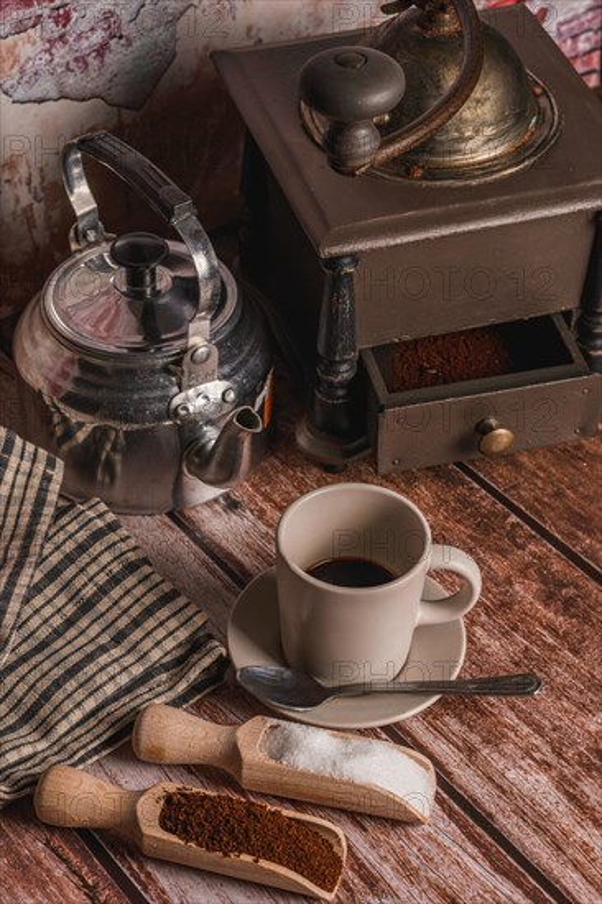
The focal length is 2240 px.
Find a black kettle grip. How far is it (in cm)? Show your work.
Location: (138, 175)
Endpoints: (83, 135), (189, 214)
Size in the image = √((189 − 83)² + (214 − 135)²) = 132 px
Actual size ≈ 6.4 cm
Depth = focal length × actual size ÷ size in the image = 2240 × 6.4 ÷ 132 = 108.6 cm
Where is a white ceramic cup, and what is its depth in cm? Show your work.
Location: (361, 612)
Endpoints: (331, 684), (387, 490)
Size in the image = √((387 − 331)² + (684 − 490)²) = 202 px
Actual size ≈ 9.3 cm
Depth = focal length × actual size ÷ size in the image = 2240 × 9.3 ÷ 202 = 103.1 cm
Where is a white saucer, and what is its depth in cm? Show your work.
Location: (349, 710)
Endpoints: (227, 633), (453, 678)
Size in the image = √((453 − 227)² + (678 − 633)²) = 230 px
Actual size ≈ 10.9 cm
Depth = focal length × actual size ÷ size in the image = 2240 × 10.9 ÷ 230 = 106.2 cm
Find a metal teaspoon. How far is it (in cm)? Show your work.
Location: (313, 692)
Endpoints: (240, 682), (540, 686)
Size in the image = √((540 − 240)² + (686 − 682)²) = 300 px
Actual size ≈ 13.9 cm
Depth = focal length × actual size ÷ size in the image = 2240 × 13.9 ÷ 300 = 103.8 cm
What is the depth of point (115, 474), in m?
1.129
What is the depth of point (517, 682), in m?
1.035
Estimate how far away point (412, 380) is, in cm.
118.0
